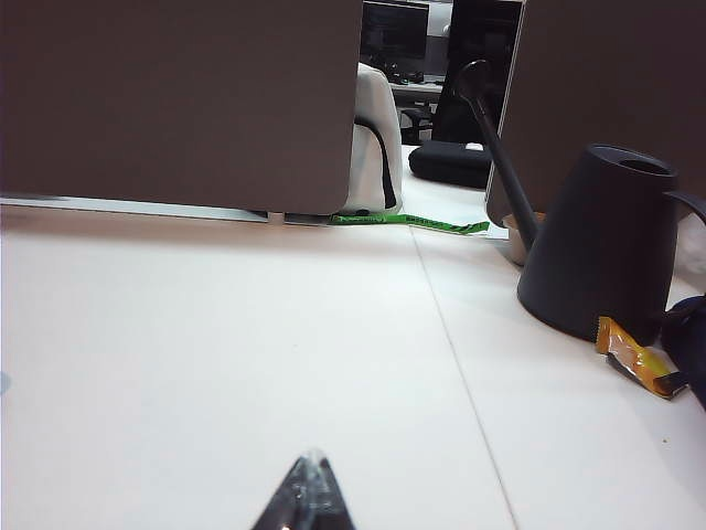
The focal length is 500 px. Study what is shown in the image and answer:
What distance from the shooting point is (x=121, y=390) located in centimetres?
37.2

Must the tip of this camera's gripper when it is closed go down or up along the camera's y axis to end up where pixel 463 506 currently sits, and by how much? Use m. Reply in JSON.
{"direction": "down", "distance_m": 0.109}

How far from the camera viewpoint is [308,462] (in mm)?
325

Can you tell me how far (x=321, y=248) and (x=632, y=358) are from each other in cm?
37.3

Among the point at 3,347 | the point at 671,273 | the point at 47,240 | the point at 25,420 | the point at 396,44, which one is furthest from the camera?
the point at 396,44

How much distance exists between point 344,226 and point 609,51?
0.412 meters

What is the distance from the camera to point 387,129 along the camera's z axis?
0.753 m

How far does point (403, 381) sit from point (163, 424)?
183mm

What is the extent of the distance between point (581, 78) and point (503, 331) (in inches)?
14.56

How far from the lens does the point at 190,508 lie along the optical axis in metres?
0.286

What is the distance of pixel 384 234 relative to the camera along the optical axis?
72.5cm

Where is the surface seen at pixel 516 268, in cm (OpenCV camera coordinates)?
(20.5, 0.7, 65.3)

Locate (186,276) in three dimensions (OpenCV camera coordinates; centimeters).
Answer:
(-18.8, 1.4, 54.9)

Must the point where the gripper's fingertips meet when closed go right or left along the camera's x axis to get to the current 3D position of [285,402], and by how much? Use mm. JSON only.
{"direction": "left", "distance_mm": 46}

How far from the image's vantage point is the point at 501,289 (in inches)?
23.28

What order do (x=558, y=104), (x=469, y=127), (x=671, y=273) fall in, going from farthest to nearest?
(x=469, y=127)
(x=558, y=104)
(x=671, y=273)

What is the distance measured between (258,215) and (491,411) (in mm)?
478

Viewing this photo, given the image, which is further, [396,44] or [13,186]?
[396,44]

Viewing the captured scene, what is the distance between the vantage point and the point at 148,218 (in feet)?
2.303

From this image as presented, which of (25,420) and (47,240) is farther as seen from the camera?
(47,240)

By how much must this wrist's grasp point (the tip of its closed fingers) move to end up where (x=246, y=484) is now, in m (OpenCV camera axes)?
(-0.059, 0.096, 0.209)

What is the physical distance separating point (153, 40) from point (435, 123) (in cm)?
265.1

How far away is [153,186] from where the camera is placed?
686 mm

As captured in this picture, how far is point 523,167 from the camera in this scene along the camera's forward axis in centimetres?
70.3

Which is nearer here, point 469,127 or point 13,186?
point 13,186

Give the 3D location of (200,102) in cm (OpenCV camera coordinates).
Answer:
(-20.3, -20.6, 64.2)

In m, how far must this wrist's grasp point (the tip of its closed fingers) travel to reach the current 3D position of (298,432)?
0.267
